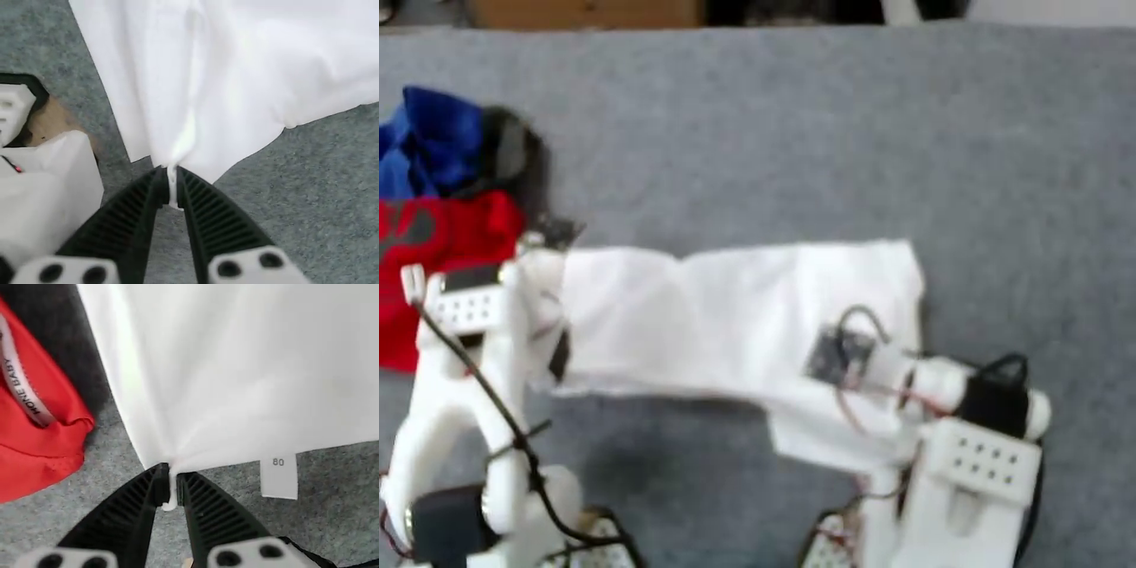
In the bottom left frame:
What distance separates the white shirt @ 237,373 from the red shirt @ 36,432 (mm)?
94
If I'm looking through this camera, how far away is the surface at 341,321 (mm)?
119
How far from the surface at 325,338 is the surface at 125,499 (mm)?
111
What's the distance from my viewpoint to the white shirt @ 237,373 (mm)?
126
Now find how far the surface at 341,321 is from the surface at 76,350. Answer in mm.
120
Camera distance of the red shirt @ 36,432 (mm)?
118
Can you tell how far the surface at 321,377 is from the camera (mm)?
126
